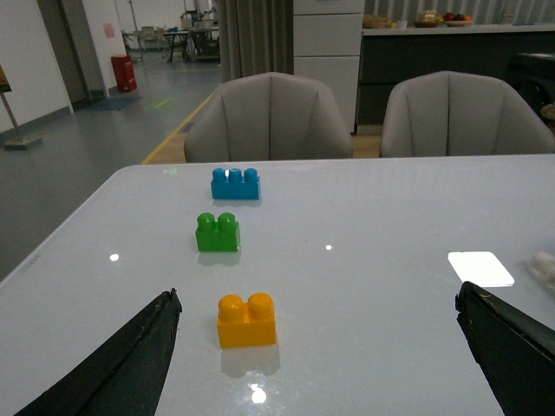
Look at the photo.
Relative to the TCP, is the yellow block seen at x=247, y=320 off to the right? nope
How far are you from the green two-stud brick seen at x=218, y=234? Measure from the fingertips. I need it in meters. 0.444 meters
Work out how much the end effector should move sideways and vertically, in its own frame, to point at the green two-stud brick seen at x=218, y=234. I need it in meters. left by 0.099 meters, then down by 0.226 meters
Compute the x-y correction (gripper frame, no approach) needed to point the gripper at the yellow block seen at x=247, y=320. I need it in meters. left by 0.041 meters, then down by 0.218 meters
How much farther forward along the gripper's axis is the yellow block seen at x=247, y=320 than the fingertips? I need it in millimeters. 189 millimeters
